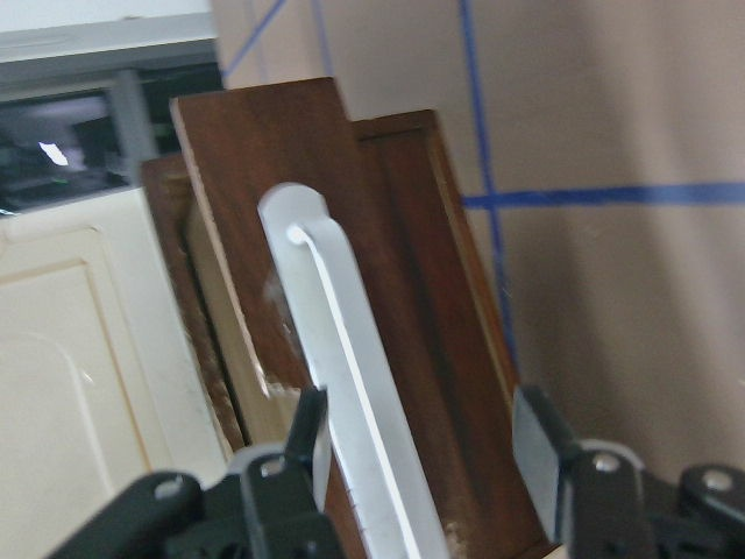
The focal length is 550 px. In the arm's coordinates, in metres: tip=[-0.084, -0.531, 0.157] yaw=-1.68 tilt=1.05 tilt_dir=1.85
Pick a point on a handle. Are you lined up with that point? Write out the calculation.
Handle: pixel (348, 383)
Spot straight below the gripper: (736, 263)
Offset right in the image ≈ -0.063 m
Offset up in the image ≈ -0.041 m
Image right, in the arm's axes = (cos(yaw), sin(yaw)) = (cos(-1.68), sin(-1.68)) = (-0.109, -0.994)
Image up, in the arm's axes = (-sin(yaw), cos(yaw)) = (0.994, -0.109)
Move = offset right × image right + offset up × image up = -0.063 × (-0.109, -0.994) + (-0.041) × (0.994, -0.109) = (-0.034, 0.067) m
New position = tip + move = (-0.084, -0.531) + (-0.034, 0.067) = (-0.118, -0.464) m
Distance to move = √((-0.034)² + 0.067²) = 0.075 m
Lined up (within 0.02 m)? 0.075 ≥ 0.02, so no
